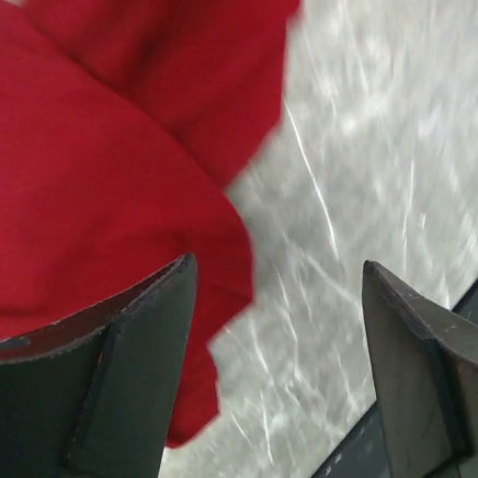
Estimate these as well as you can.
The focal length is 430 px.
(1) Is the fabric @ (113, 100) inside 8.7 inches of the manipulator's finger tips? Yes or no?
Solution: yes
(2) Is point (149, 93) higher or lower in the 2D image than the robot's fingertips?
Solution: higher
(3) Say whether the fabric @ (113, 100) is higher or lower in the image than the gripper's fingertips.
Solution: higher
